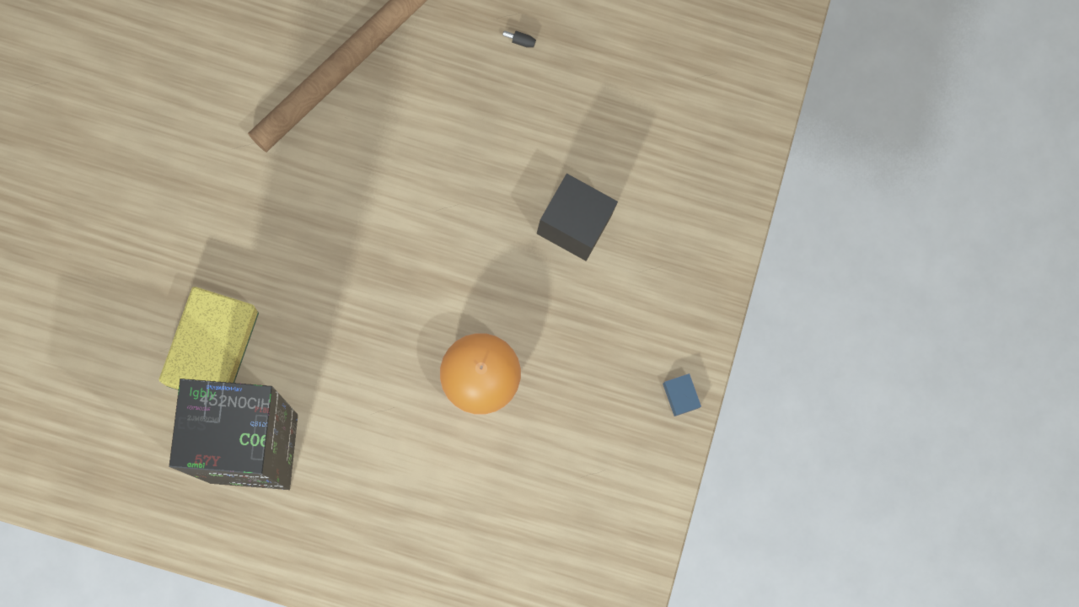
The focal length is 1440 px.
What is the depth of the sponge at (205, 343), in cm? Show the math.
Actual size ≈ 6.4 cm
Opposite edges: (175, 333), (243, 357)
Apparent size = √((243 - 175)² + (357 - 333)²) = 72 px
Distance from the camera = focal length · actual size / apparent size = 1440 · 6.4 / 72 = 128.0 cm
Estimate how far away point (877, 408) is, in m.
2.078
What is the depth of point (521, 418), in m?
1.333
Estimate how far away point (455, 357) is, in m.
1.280
